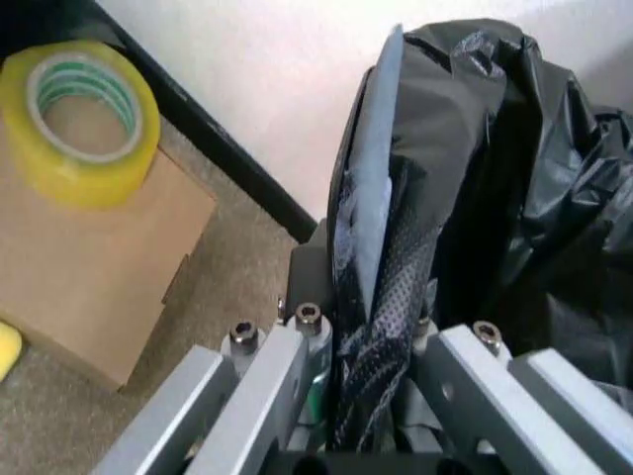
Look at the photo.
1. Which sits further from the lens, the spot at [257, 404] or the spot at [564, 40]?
The spot at [564, 40]
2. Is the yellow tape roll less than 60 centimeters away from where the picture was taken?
Yes
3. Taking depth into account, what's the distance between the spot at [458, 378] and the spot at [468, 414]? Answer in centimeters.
0.6 centimeters
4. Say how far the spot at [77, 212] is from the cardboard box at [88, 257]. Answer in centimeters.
3.5 centimeters
